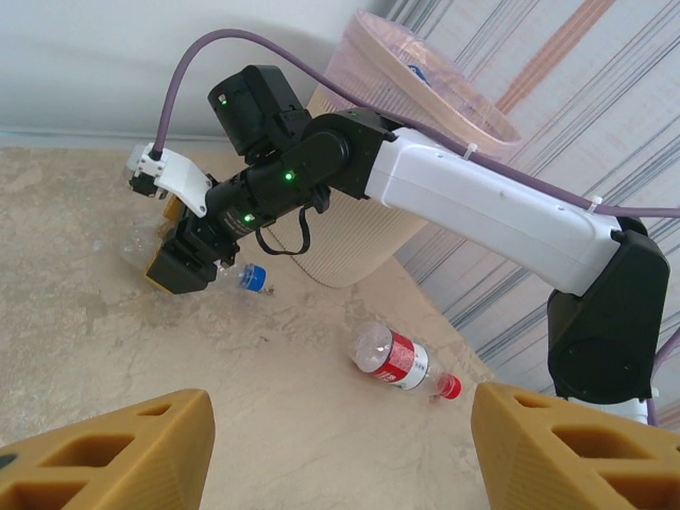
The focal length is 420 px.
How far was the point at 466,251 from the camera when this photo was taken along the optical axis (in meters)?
0.768

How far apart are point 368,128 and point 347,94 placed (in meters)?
0.127

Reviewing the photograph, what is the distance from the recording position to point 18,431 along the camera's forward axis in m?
0.300

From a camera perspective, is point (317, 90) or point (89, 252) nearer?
point (89, 252)

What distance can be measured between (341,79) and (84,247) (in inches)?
12.91

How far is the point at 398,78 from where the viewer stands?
404mm

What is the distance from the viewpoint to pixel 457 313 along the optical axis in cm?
79.8

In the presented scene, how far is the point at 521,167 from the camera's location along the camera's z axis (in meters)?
0.688

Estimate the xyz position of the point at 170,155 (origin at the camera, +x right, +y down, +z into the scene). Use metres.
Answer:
(-0.150, -0.088, 0.376)

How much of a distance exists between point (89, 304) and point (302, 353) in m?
0.233

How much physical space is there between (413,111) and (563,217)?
0.618 ft

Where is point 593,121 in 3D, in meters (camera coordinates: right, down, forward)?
(0.390, -0.198, 0.620)

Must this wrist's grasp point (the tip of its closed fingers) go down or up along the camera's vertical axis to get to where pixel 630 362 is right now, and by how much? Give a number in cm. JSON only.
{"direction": "down", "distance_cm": 4.5}

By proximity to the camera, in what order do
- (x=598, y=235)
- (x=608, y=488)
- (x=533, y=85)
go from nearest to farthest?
(x=608, y=488)
(x=598, y=235)
(x=533, y=85)

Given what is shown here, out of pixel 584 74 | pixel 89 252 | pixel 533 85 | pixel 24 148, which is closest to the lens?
pixel 89 252

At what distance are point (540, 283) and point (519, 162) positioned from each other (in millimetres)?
208

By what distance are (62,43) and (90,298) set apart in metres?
0.341

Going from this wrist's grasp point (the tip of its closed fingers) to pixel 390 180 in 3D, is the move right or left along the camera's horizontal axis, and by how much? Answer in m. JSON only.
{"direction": "right", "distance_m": 0.042}

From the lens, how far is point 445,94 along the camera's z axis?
62.4cm

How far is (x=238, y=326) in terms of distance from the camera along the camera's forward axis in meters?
0.473

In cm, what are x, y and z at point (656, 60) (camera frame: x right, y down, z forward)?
(44.3, -26.6, 56.7)

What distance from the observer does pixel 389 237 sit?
55.6 centimetres

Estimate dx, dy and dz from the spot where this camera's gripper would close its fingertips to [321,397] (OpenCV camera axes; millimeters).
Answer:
(-17, 131, 377)

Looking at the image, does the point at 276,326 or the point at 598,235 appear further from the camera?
the point at 276,326

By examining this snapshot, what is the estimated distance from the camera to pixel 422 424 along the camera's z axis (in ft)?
1.744

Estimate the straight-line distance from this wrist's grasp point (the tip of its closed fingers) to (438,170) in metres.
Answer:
0.249

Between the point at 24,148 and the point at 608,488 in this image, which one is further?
the point at 24,148
